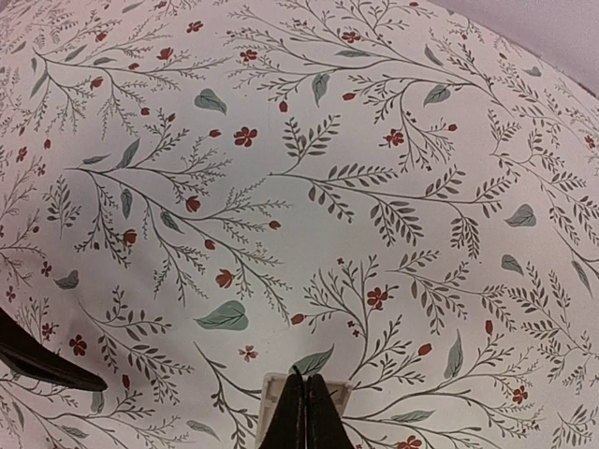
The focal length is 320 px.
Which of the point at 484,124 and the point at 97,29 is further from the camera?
the point at 97,29

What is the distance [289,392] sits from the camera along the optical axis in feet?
0.262

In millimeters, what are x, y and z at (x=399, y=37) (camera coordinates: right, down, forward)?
(88, -166, 245)

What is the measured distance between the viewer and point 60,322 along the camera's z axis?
18.8cm

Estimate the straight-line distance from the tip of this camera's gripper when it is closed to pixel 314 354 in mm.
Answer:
95

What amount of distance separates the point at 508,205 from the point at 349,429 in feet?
0.636

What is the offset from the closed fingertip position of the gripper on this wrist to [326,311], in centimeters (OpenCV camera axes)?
(1.4, 0.3, 9.7)

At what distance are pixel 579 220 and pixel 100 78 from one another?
1.488ft

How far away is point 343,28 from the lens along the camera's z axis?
248 millimetres

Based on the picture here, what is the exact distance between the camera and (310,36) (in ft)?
0.805

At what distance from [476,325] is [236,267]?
165 millimetres

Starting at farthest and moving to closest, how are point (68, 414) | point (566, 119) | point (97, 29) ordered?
point (97, 29) → point (566, 119) → point (68, 414)

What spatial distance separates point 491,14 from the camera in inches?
9.88

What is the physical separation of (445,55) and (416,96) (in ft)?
0.211

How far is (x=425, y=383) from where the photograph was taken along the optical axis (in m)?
0.177

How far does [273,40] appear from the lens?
24.4 cm

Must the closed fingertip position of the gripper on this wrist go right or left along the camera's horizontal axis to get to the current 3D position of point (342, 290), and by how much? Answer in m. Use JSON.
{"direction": "right", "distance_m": 0.024}

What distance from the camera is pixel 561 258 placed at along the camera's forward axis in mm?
194

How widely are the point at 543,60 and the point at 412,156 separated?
0.230m

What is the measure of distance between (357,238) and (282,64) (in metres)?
0.152

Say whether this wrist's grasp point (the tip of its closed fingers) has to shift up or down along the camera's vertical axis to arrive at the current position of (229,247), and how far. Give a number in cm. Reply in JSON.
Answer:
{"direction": "up", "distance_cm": 3.6}

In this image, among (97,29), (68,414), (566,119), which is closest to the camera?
(68,414)

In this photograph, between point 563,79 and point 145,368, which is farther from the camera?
point 563,79

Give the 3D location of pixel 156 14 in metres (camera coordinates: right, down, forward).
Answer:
(-0.151, -0.218, 0.262)

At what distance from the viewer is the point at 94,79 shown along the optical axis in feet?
0.794

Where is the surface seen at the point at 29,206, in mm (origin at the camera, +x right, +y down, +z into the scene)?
(-241, -14, 212)

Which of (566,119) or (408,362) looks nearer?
(408,362)
